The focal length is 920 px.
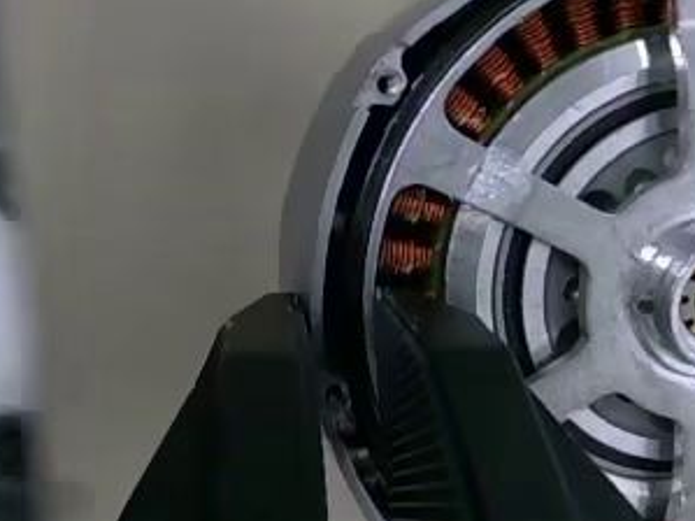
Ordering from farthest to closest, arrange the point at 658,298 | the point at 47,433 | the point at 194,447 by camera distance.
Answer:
the point at 47,433 > the point at 658,298 > the point at 194,447

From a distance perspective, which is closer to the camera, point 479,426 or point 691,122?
point 479,426

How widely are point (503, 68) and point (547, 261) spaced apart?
2.1cm

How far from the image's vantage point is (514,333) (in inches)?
3.97

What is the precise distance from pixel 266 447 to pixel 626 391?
46 millimetres

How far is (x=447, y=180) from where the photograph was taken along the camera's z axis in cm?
9.6

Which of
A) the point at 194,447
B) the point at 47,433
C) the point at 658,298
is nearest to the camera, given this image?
the point at 194,447

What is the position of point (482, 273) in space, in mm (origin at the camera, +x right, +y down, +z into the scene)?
(14, 1, 99)

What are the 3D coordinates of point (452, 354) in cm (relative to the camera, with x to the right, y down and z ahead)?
(0.9, 0.8, 7.9)

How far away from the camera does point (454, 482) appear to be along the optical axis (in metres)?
0.07

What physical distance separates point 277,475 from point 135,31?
0.09 m

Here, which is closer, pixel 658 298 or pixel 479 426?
pixel 479 426

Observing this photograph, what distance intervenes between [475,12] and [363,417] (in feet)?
0.15

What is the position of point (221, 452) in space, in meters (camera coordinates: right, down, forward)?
(-0.009, 0.014, 0.067)

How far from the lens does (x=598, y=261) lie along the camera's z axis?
0.10 metres

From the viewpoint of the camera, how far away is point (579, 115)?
98mm

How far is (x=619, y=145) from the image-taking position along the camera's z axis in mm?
100

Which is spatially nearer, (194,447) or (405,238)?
(194,447)

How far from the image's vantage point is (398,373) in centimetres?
8.3

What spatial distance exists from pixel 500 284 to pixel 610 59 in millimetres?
26

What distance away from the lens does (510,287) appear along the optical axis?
100 millimetres

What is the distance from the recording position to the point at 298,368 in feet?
0.25
